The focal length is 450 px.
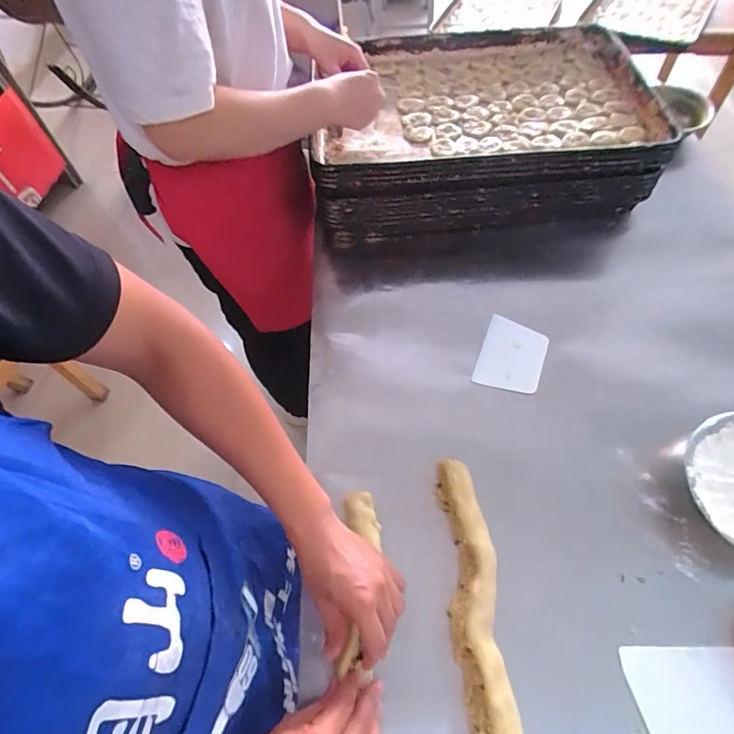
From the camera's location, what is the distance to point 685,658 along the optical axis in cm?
50.1

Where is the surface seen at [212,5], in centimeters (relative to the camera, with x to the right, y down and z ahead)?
(-19.2, -44.9, 55.9)

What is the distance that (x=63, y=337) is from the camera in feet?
1.009

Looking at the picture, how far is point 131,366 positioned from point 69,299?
0.109m

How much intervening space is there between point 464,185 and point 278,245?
34.8 centimetres

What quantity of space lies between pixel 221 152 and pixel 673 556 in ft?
2.564

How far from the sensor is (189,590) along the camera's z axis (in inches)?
14.78

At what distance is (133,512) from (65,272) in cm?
19.2

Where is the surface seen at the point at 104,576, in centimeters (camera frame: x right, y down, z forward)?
(-17.5, 13.9, 29.9)

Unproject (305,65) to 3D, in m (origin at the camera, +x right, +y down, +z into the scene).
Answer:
(-0.117, -0.573, 0.855)

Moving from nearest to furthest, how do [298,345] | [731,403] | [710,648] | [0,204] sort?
[0,204] → [710,648] → [731,403] → [298,345]

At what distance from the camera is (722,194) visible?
786 mm

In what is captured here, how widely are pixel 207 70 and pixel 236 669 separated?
0.639 meters

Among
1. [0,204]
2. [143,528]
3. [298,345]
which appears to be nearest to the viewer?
[0,204]

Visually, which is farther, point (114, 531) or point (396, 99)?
point (396, 99)

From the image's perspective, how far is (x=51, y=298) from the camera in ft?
0.974

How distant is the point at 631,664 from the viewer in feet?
1.643

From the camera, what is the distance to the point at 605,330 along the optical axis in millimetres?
720

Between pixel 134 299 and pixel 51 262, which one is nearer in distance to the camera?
pixel 51 262

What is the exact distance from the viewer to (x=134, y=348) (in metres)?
0.391

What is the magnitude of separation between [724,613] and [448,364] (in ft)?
1.480

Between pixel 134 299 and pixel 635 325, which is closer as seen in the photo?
pixel 134 299

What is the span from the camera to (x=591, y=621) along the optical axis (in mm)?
528
